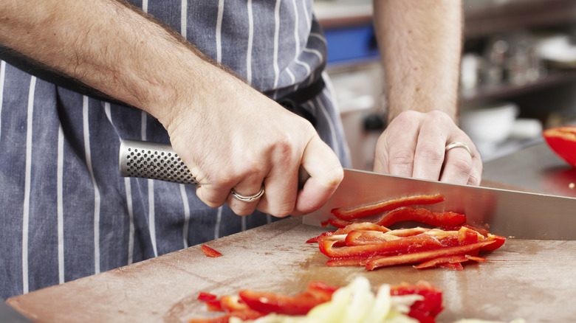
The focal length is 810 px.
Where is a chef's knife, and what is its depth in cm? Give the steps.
Location: (464, 202)
Edge pixels: (336, 191), (575, 217)
Apparent span = √((575 − 336)² + (217 − 191)²) = 240 px
Physical span ≈ 16.5 cm
Distance from the camera = focal length × physical span / apparent span = 810 × 16.5 / 240 = 55.7 cm
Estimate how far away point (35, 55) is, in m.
0.493
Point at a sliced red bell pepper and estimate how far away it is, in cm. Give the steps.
Location: (424, 255)
Edge pixels: (366, 265), (495, 242)
Apparent span = √((495 − 366)² + (265 − 242)²) = 131 px
Physical span ≈ 8.3 cm
Distance from the camera = focal length × physical span / apparent span = 810 × 8.3 / 131 = 51.3 cm
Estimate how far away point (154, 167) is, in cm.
52.5
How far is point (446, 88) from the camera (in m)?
0.694
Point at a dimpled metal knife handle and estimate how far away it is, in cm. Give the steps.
Location: (153, 162)
Edge pixels: (119, 152), (199, 183)
Apparent span = √((199 − 119)² + (183 − 152)²) = 86 px
Physical span ≈ 5.6 cm
Distance from the camera = focal length × physical span / apparent span = 810 × 5.6 / 86 = 52.7 cm
